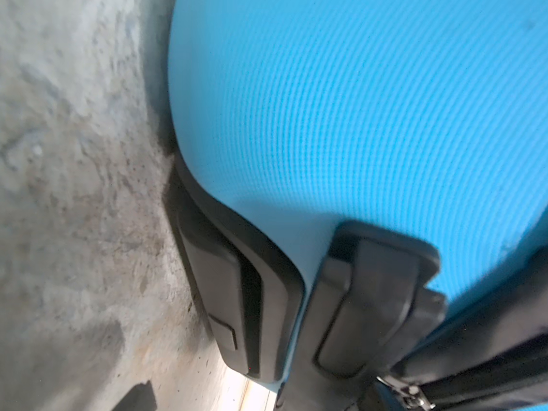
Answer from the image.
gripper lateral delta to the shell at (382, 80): 2 centimeters right
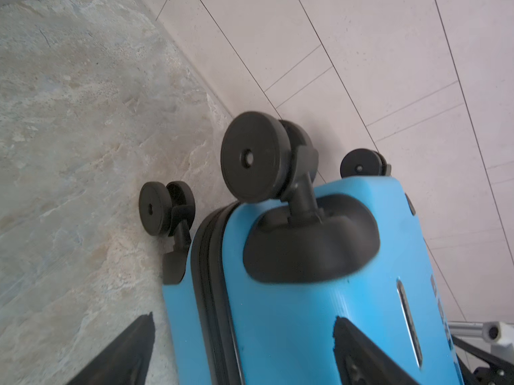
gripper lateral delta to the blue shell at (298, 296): 3 centimeters right
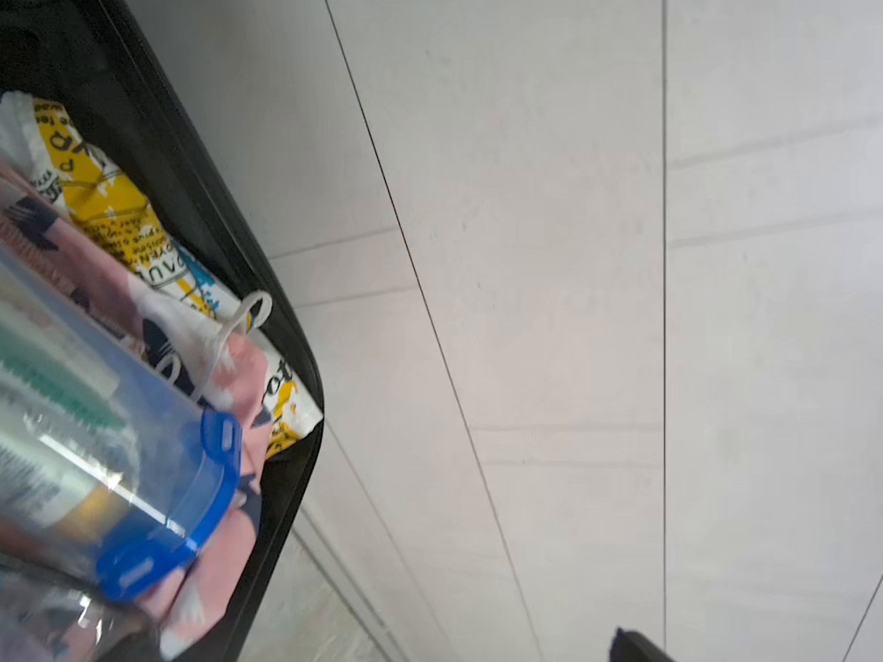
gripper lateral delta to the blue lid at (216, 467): 8 centimeters left
